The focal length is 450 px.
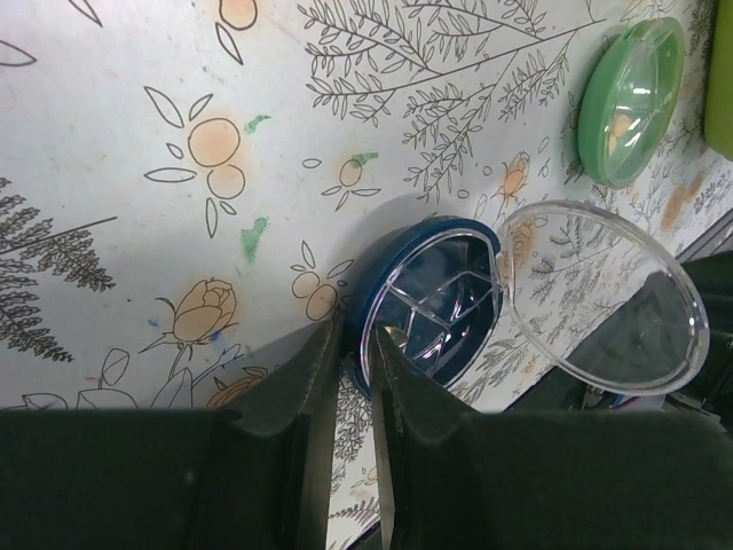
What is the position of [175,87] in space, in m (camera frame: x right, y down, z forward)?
(-0.039, -0.041, 0.096)

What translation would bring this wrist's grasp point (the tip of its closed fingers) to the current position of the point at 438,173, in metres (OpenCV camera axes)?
(0.030, -0.055, 0.010)

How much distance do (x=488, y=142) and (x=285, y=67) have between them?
9.1cm

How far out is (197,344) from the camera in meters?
0.122

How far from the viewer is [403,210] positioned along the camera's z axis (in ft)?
0.507

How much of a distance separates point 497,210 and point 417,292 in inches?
2.34

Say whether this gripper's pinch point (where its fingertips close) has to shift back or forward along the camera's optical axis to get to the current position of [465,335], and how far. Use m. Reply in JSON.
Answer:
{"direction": "forward", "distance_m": 0.033}

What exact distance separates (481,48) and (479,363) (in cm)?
14.7

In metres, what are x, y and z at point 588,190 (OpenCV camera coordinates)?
(0.125, -0.048, 0.241)

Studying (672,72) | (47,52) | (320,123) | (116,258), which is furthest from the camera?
(672,72)

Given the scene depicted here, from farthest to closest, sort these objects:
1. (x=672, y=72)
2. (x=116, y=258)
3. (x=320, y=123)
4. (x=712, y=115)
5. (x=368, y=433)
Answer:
(x=712, y=115) → (x=672, y=72) → (x=368, y=433) → (x=320, y=123) → (x=116, y=258)

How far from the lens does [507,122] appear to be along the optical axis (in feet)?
0.571

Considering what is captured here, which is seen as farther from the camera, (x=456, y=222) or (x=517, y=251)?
(x=517, y=251)

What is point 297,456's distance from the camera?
0.063m

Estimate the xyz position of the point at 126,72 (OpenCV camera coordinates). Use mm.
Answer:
(-46, -41, 89)

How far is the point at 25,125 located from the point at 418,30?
10.3 cm

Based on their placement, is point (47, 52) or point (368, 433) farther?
point (368, 433)

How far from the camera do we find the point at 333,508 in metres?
0.194

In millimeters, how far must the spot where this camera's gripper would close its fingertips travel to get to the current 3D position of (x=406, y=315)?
23

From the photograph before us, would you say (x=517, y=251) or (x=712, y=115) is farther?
(x=712, y=115)

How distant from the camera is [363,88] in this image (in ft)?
0.415

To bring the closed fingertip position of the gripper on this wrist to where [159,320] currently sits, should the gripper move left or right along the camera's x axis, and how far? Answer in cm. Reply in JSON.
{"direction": "left", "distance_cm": 4.8}

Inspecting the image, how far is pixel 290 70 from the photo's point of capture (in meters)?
0.111

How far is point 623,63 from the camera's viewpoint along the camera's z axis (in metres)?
0.183

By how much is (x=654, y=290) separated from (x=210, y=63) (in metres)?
0.143

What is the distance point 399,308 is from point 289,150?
0.068 meters

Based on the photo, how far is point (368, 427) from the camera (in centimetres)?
18.8
